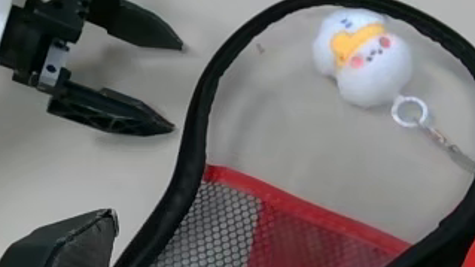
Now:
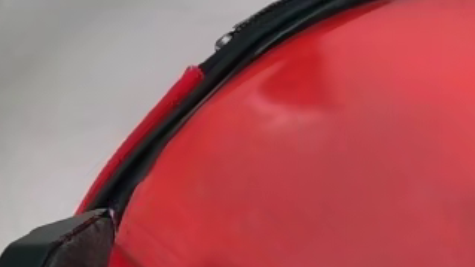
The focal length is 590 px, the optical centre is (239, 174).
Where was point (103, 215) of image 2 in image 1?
on the gripper
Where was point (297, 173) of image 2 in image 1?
out of view
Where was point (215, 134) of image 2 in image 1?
hidden
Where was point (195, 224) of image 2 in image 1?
out of view
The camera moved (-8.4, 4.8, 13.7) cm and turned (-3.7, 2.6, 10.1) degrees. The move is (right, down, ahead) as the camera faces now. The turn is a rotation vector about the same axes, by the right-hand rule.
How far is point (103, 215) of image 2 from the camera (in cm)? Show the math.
Match in image 1: it moves with the camera, so can't triangulate
Estimated depth ≈ 10.7 cm
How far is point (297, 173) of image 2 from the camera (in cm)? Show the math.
Match in image 1: out of view, so can't triangulate
Estimated depth ≈ 13.6 cm
